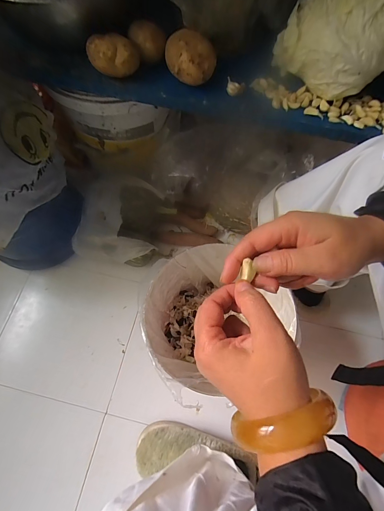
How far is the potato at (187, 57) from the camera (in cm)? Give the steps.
Endpoints: (190, 29), (190, 86)
Real size ≈ 8.9 cm
Size in pixels = 86 − 29 = 57 px
Focal length ≈ 270 px
Distance from the camera = focal length × real size / size in pixels = 270 × 8.9 / 57 = 42.2 cm
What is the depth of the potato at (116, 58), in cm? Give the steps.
Endpoints: (86, 54), (139, 54)
Real size ≈ 8.4 cm
Size in pixels = 139 − 86 = 53 px
Distance from the camera = focal length × real size / size in pixels = 270 × 8.4 / 53 = 42.8 cm
